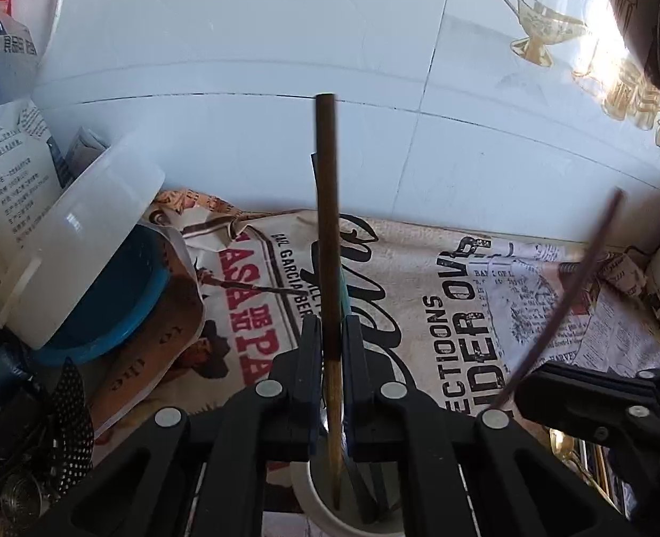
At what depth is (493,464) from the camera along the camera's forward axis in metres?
0.053

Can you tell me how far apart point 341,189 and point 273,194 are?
6.8cm

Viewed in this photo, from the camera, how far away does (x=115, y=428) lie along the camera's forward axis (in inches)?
7.76

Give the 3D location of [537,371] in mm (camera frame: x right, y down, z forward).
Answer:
(73, 38, 95)

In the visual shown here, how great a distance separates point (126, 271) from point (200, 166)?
122 mm

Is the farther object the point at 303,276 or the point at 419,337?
the point at 303,276

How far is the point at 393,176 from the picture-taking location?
0.307m

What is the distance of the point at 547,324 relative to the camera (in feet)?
1.038

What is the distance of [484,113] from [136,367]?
0.371 meters

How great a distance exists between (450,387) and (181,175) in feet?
1.062

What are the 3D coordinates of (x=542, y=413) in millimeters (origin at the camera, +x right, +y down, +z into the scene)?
(72, 51, 87)

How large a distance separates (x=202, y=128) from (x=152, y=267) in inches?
5.10

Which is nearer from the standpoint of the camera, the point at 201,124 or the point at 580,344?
the point at 201,124

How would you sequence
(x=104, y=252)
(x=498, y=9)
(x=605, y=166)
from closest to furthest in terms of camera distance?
(x=104, y=252) → (x=498, y=9) → (x=605, y=166)

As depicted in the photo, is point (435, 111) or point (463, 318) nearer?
point (435, 111)

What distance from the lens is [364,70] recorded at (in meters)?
0.231

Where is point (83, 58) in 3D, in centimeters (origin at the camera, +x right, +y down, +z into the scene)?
(-22.8, -18.4, 18.8)

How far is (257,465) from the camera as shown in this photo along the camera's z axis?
5.8 cm

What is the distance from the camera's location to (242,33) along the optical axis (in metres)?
0.202

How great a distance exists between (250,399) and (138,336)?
0.704 feet

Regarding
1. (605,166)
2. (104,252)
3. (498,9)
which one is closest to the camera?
(104,252)

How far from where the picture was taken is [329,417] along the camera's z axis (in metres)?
0.129

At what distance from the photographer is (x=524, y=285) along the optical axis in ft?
1.210
